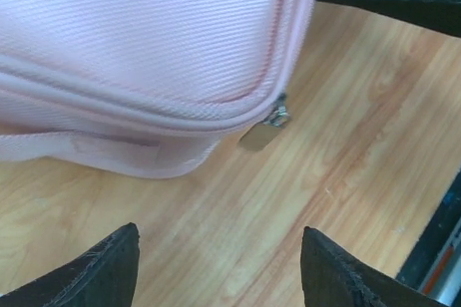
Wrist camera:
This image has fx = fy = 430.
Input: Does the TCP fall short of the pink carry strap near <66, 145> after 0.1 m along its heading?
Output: No
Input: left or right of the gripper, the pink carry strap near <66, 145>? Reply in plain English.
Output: Relative to the gripper, the pink carry strap near <66, 145> is on the left.
